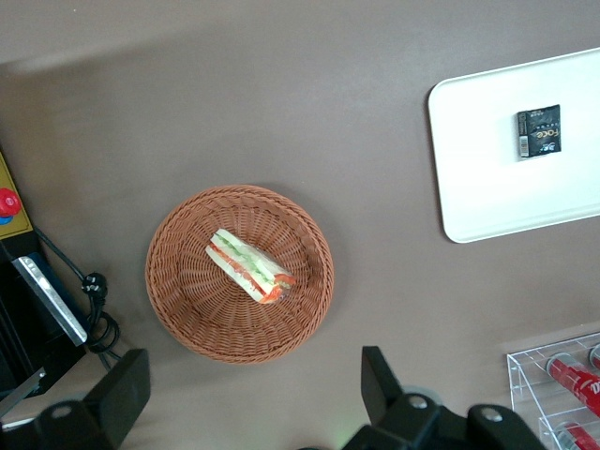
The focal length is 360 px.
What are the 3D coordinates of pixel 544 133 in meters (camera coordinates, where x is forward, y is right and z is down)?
(0.559, 0.374, -0.149)

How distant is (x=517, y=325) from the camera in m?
0.658

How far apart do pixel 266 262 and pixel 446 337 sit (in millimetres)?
372

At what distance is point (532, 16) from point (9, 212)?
84.0 cm

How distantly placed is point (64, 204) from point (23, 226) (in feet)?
0.211

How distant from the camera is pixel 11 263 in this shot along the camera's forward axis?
0.532m

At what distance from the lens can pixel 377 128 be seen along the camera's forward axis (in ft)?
1.905

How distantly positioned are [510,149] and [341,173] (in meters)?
0.278

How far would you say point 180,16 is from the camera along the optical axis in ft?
1.772

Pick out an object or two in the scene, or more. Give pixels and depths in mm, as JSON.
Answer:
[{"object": "black box", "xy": [537, 130], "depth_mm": 558}, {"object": "basket", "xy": [187, 309], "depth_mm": 618}, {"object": "sandwich", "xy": [251, 266], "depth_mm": 523}, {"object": "tray", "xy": [478, 169], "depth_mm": 595}]

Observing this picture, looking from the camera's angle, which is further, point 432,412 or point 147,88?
point 147,88

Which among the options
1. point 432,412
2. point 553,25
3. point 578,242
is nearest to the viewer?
point 432,412

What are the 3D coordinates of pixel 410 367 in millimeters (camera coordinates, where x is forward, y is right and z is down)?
(670, 199, 254)

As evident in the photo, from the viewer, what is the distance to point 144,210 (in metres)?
0.599

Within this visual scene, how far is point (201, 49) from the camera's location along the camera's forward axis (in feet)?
1.805

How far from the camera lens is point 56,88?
556mm

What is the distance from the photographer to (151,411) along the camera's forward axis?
0.676 m

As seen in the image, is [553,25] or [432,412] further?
[553,25]
